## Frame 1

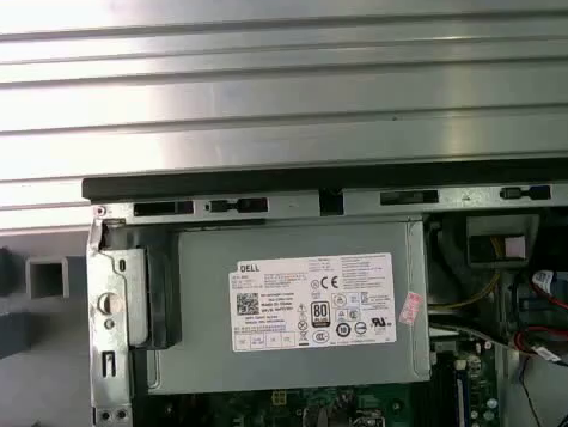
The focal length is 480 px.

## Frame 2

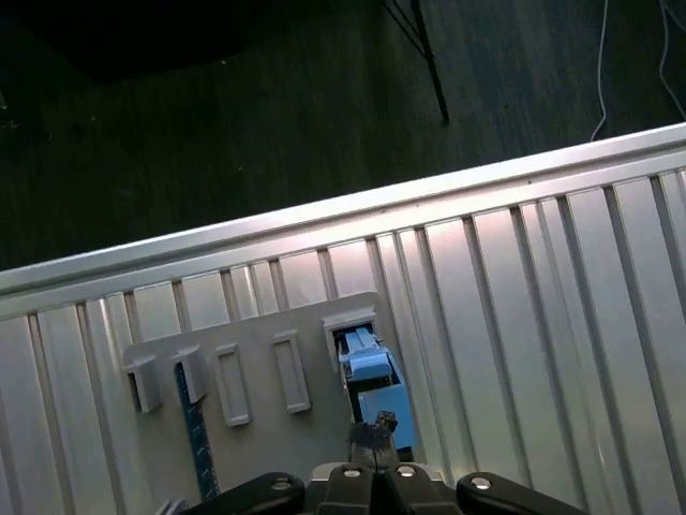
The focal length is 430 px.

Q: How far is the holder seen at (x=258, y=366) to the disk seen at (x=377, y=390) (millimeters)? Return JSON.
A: {"answer_mm": 166}
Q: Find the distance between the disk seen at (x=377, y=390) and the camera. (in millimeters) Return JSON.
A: {"answer_mm": 180}
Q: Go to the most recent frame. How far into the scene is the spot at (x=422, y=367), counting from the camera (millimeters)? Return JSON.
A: {"answer_mm": 336}
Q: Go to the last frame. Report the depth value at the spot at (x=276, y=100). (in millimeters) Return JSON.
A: {"answer_mm": 1170}
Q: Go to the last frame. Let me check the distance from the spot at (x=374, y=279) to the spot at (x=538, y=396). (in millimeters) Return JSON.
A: {"answer_mm": 161}
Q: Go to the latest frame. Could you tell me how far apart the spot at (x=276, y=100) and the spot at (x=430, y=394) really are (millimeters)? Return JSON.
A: {"answer_mm": 1032}
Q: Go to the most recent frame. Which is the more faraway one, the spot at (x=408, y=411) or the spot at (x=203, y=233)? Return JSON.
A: {"answer": "spot at (x=203, y=233)"}
